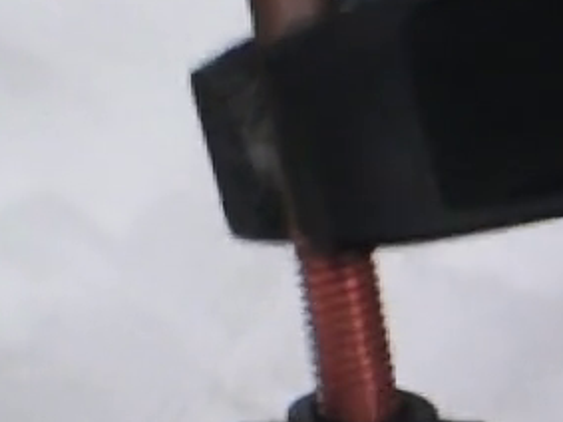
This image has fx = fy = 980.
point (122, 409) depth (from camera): 39 cm
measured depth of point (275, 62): 10 cm
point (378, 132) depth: 9 cm
